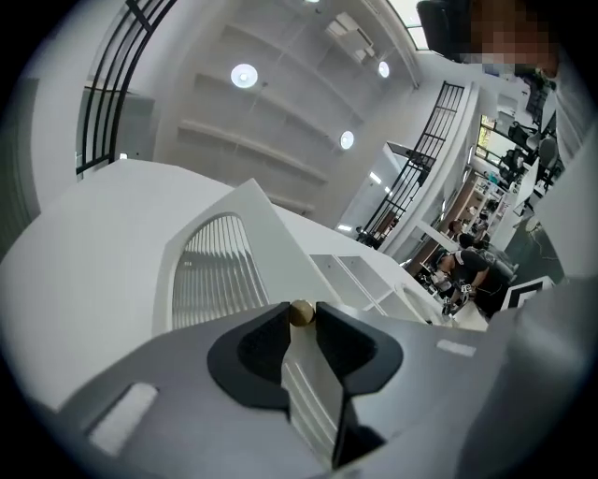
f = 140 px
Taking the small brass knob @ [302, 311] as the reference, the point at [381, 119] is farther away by 3.3 m.
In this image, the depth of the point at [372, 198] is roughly 5.5 m.
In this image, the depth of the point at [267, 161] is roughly 3.8 m.
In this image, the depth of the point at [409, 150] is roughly 3.4 m.
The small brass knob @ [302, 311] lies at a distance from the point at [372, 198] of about 6.4 m.
